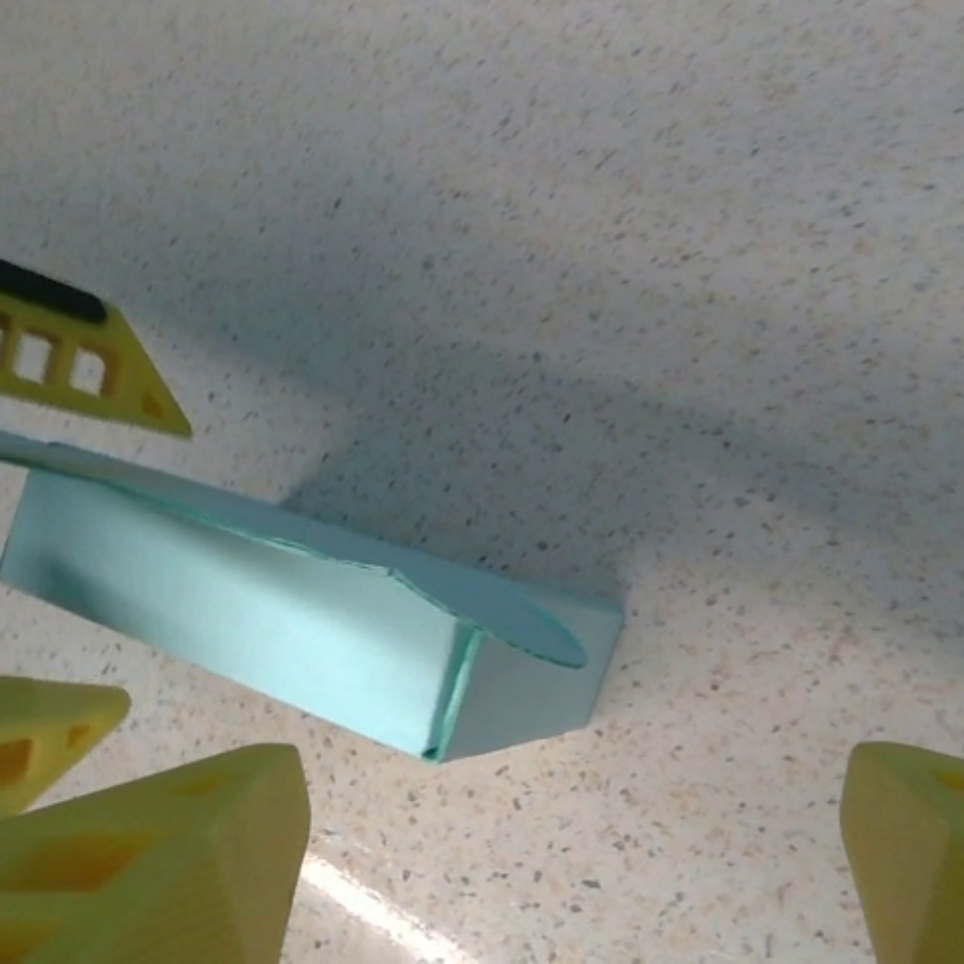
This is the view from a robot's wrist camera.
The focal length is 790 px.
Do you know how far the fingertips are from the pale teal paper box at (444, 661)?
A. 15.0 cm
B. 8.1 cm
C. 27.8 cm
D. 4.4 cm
B
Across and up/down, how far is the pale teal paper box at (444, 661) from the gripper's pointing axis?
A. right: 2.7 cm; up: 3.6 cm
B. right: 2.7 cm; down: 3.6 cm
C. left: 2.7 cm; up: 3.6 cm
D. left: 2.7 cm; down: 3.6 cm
D
